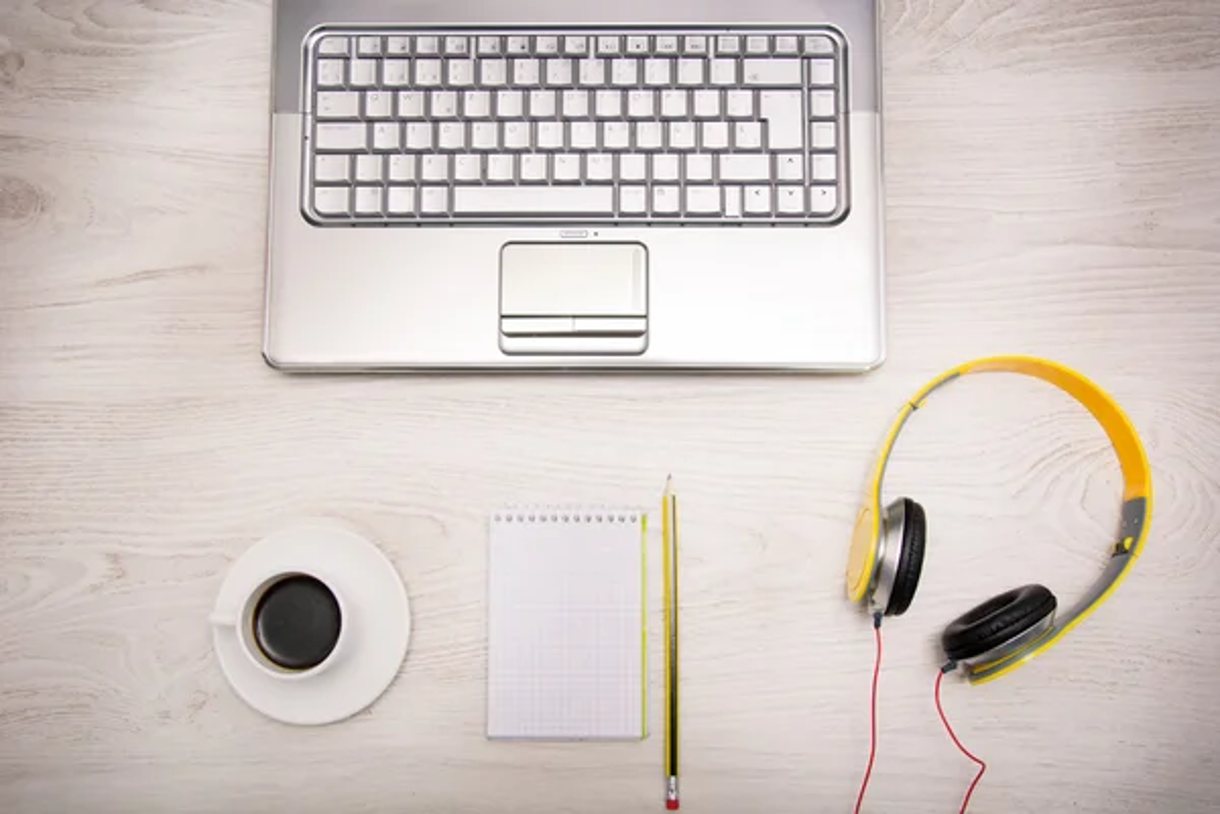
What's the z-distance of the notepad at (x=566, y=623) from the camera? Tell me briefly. The distance between the lens and the notepad at (x=566, y=623) is 27.2 inches.
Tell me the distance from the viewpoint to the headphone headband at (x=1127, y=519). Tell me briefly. From the viewpoint of this photo, the headphone headband at (x=1127, y=519) is 27.0 inches away.
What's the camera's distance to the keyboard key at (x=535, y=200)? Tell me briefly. The keyboard key at (x=535, y=200) appears at a camera distance of 27.4 inches.
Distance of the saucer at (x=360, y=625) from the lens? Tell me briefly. The depth of the saucer at (x=360, y=625) is 26.7 inches.
